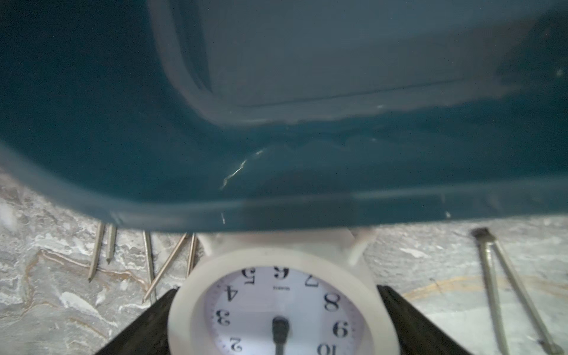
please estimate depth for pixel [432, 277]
101 mm
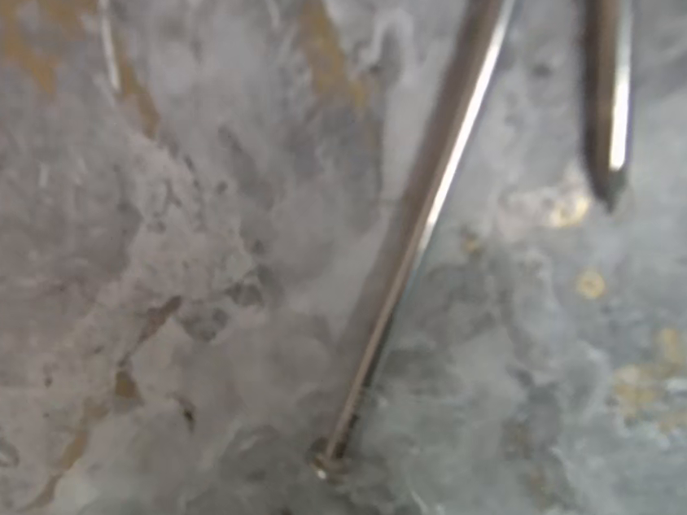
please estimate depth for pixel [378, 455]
76 mm
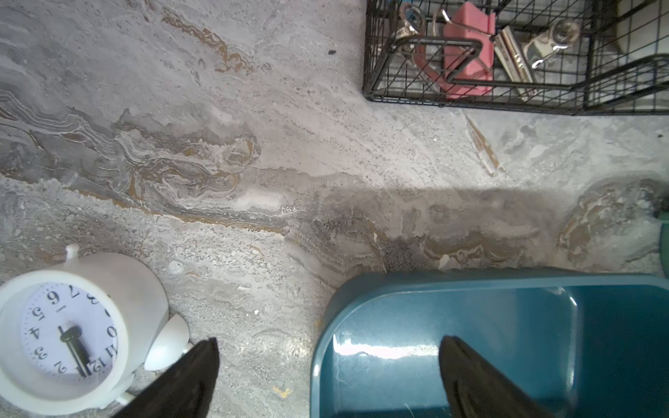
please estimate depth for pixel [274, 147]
180 mm
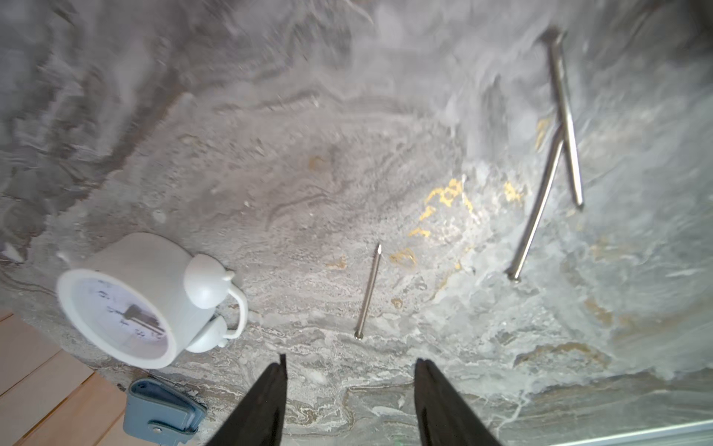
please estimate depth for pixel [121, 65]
130 mm
